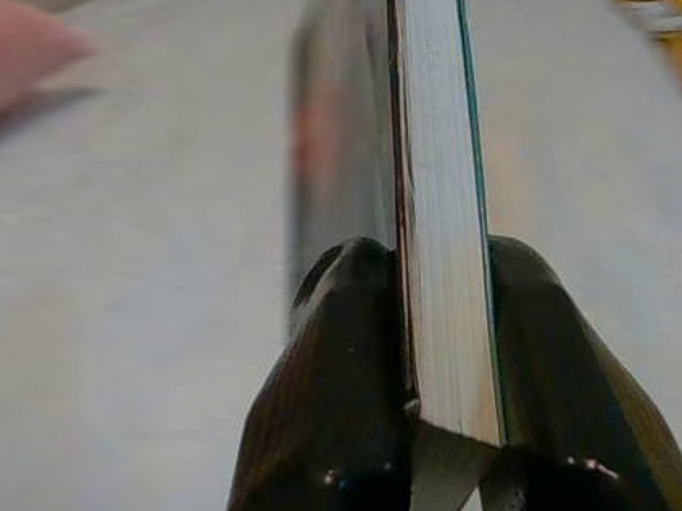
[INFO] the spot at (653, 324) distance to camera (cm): 36.1
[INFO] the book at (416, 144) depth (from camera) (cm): 7.8
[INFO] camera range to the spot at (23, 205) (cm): 45.7
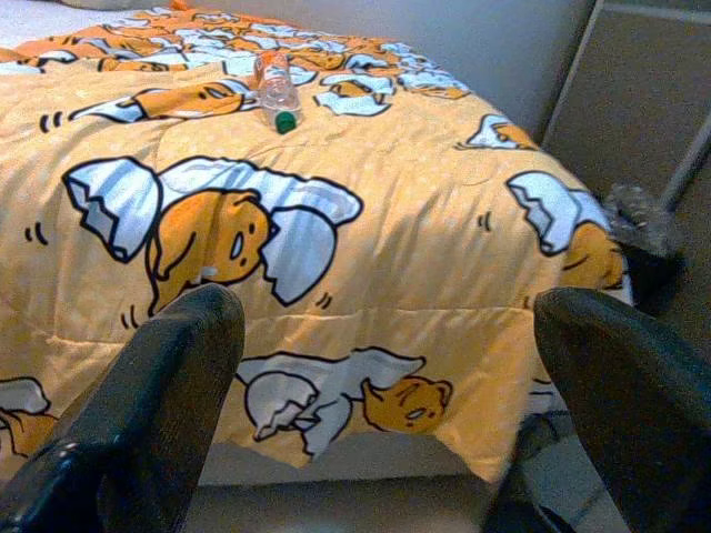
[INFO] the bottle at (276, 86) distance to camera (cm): 62.6
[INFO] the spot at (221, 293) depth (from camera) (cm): 9.6
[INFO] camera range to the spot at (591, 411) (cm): 8.4
